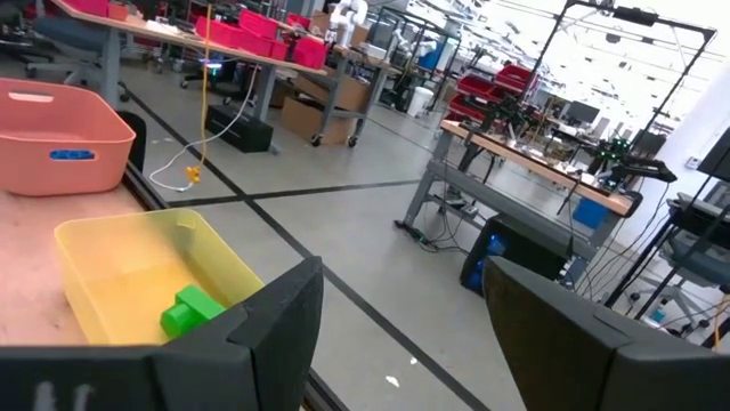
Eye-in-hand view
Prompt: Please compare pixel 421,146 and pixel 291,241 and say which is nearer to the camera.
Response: In the comparison between pixel 421,146 and pixel 291,241, the closer to the camera is pixel 291,241.

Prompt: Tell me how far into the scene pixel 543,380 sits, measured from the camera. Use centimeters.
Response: Pixel 543,380 has a depth from the camera of 8 cm.

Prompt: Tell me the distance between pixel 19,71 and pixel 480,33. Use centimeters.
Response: The Euclidean distance from pixel 19,71 to pixel 480,33 measures 449 cm.

